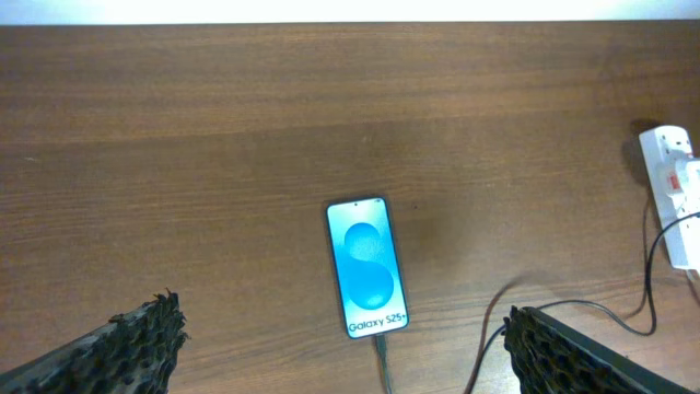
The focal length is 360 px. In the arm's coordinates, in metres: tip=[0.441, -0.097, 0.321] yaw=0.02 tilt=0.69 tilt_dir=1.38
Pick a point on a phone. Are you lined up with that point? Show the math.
Phone: at (370, 286)
Spot straight below the gripper: (302, 285)
Offset right in the picture ≈ 0.079 m
Offset up in the picture ≈ -0.001 m
Picture right, in the arm's axes = (cos(yaw), sin(yaw)) = (cos(0.02), sin(0.02)) = (1.000, 0.020)
Picture up, in the arm's axes = (-sin(yaw), cos(yaw)) = (-0.020, 1.000)
Move = offset right × picture right + offset up × picture up = 0.079 × (1.000, 0.020) + (-0.001) × (-0.020, 1.000) = (0.079, 0.001) m
Target = tip + move = (0.441, -0.097) + (0.079, 0.001) = (0.520, -0.096) m
Distance to move = √(0.079² + 0.001²) = 0.079 m
Lined up (within 0.02 m)? 0.079 ≥ 0.02, so no
